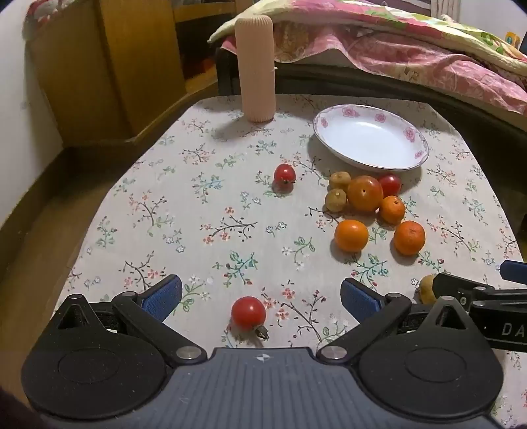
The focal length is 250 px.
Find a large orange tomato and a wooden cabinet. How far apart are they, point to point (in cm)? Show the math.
Large orange tomato: at (365, 193), depth ≈ 24.2 cm
Wooden cabinet: at (108, 66), depth ≈ 47.7 cm
Offset across the image ≈ 66.8 cm
Depth offset = 47.7 − 24.2 = 23.5 cm
Total distance = √(offset across the image² + depth offset²) = √(66.8² + 23.5²) = 70.8 cm
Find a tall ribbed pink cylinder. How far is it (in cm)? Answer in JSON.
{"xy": [255, 66], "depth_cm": 32.0}
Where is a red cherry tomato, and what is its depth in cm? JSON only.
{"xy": [248, 313], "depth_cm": 18.3}
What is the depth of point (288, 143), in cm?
36.1
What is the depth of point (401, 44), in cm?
31.1
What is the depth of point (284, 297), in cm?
21.3
